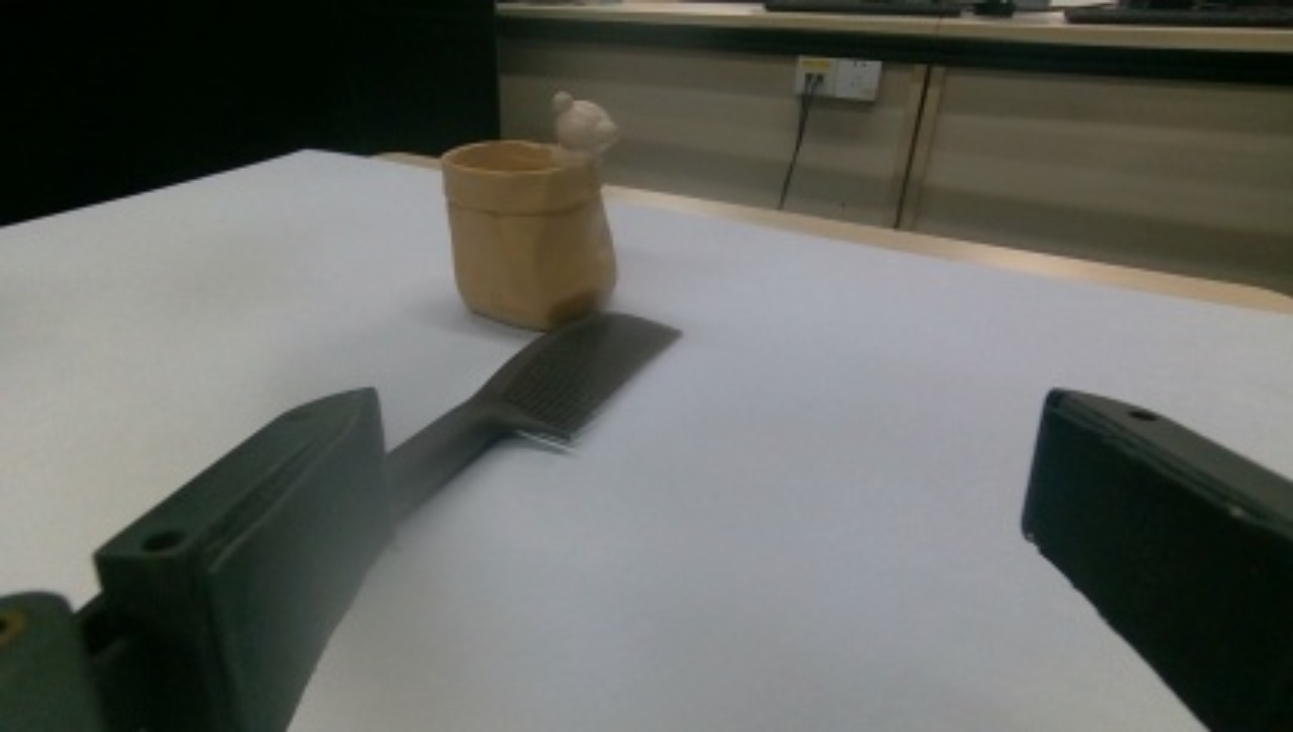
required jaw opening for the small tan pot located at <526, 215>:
3 in.
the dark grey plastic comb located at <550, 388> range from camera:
11 in.
